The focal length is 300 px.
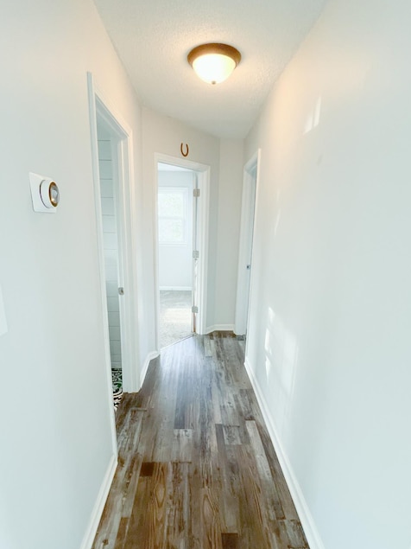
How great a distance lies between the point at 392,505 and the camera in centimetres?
78

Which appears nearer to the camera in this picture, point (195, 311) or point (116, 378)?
point (116, 378)

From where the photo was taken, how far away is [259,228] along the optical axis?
2.61 meters

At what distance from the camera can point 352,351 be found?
1.03m

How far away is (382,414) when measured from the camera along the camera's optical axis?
0.85 metres

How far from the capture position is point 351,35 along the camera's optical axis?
1172mm

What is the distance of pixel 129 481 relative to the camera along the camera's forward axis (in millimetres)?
1560

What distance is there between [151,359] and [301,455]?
1856mm

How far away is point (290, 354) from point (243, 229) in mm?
2050

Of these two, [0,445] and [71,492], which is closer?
[0,445]

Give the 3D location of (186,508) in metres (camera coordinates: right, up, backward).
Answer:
(-0.09, -1.19, -1.41)

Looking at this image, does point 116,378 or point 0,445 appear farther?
point 116,378

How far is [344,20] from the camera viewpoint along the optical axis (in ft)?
4.05

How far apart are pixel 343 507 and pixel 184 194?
210 inches

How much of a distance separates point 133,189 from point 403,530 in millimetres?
2215

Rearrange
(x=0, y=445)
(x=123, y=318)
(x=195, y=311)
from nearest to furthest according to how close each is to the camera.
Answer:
(x=0, y=445) < (x=123, y=318) < (x=195, y=311)

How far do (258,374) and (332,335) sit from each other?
142 centimetres

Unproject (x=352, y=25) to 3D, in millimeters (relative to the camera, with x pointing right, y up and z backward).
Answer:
(527, 882, -1166)

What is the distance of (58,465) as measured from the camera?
3.24ft

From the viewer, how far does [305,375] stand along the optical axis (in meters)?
1.44

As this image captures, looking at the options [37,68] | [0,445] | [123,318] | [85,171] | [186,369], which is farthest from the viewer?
[186,369]

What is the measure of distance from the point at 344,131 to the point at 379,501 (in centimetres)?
126

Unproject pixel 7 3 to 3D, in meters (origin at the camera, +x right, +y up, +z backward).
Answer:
(-0.48, 0.65, -0.78)
